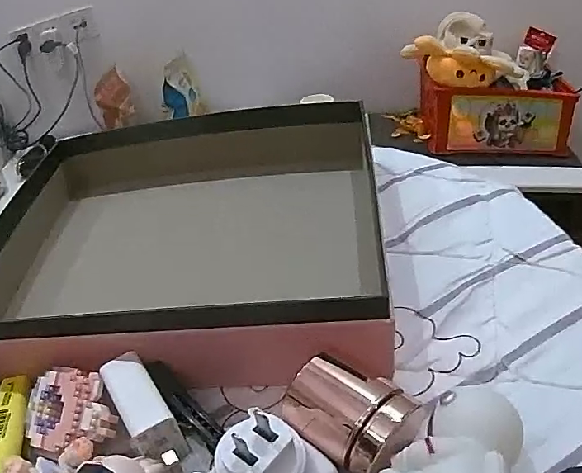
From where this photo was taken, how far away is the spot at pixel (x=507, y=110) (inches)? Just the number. 38.5
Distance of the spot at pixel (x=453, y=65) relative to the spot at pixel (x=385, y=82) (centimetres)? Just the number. 30.2
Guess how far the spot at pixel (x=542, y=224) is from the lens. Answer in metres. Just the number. 0.344
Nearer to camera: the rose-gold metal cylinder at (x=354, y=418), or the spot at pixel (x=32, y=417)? rose-gold metal cylinder at (x=354, y=418)
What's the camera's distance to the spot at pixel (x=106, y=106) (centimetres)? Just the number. 112.9
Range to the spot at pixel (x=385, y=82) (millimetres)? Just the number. 1209
